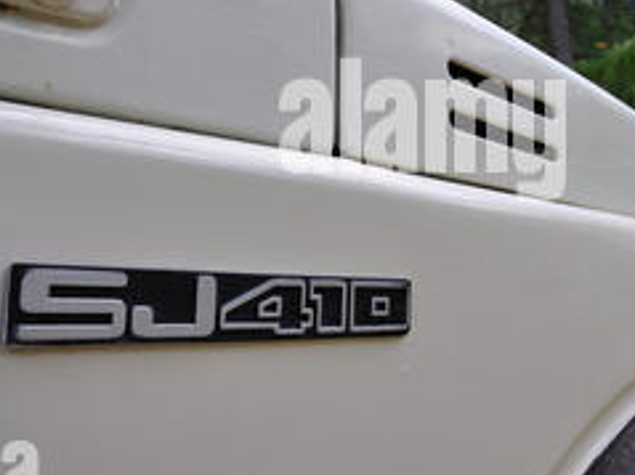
For this image, determine the depth of the sj410 badge @ <195, 306>. (in inches)
=> 15.1 in
depth of the spot at pixel <126, 107>
(in inches)
=> 15.6 in
Guess how far the spot at pixel <131, 86> is from the lens. (in inches)
=> 15.7 in
What's the distance between the spot at pixel <136, 271> and the sj410 badge @ <195, 306>? (in inches)
=> 1.1 in
Checking: how far is the spot at pixel <86, 210> from my camera right now? (in inches)
=> 14.4 in
How distant is the spot at pixel <126, 107> from the spot at pixel <86, 210>? (in inches)
=> 2.1 in
